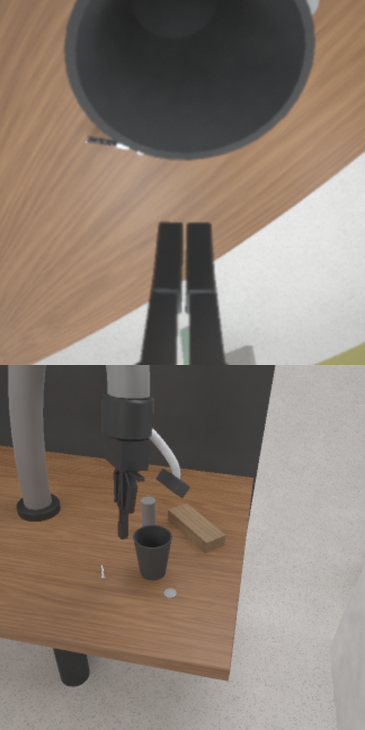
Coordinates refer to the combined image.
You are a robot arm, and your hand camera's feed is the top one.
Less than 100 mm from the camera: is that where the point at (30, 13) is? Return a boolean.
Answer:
False
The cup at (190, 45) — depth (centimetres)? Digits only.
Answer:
14.3
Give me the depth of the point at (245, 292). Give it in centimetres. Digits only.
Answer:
175.5
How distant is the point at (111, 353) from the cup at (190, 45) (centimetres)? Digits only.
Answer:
280.3
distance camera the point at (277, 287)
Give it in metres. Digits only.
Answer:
1.768
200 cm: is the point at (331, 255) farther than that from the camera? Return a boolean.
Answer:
False
